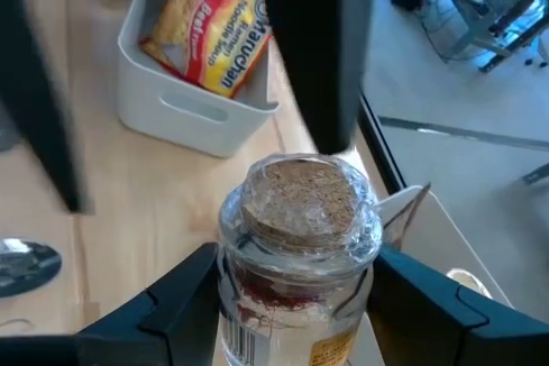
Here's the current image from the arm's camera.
Input: Is the tool tip left of the dark-handled metal spoon seen at <7, 267>?
Output: no
Input: What is the projected distance from the fingertips to the dark-handled metal spoon seen at <7, 267> along the approach direction (inches)?
Output: Still 4.0 inches.
Input: Based on the wrist camera, what up or down move of the end effector aligns it with the cork stopper seen at <299, 206> (inches)?
Output: I'd say 1.0 inches up.
